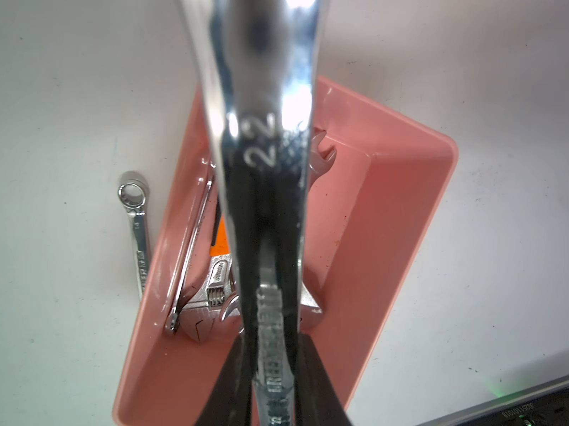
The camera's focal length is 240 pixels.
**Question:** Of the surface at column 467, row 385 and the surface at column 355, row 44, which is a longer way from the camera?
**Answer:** surface at column 467, row 385

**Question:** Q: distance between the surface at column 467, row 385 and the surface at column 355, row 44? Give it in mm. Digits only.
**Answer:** 397

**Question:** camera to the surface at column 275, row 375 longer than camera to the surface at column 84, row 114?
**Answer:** No.

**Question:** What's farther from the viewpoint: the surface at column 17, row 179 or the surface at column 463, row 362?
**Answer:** surface at column 463, row 362

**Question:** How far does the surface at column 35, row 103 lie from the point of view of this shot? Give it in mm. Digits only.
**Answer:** 177

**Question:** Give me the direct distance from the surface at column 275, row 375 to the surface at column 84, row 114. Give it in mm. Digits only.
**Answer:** 227

